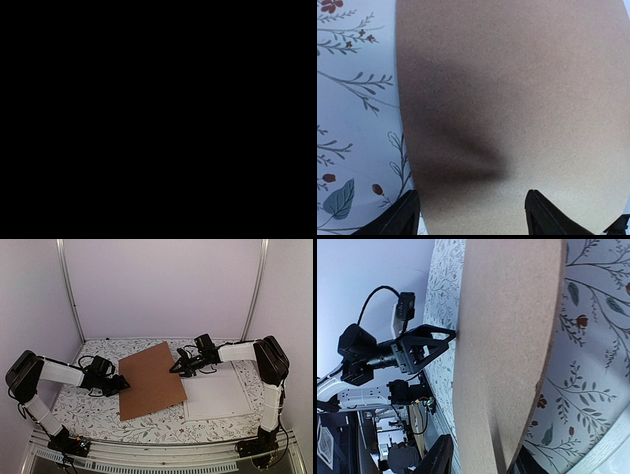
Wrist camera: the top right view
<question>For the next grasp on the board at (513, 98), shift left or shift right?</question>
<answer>Right</answer>
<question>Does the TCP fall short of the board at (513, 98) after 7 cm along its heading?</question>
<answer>No</answer>
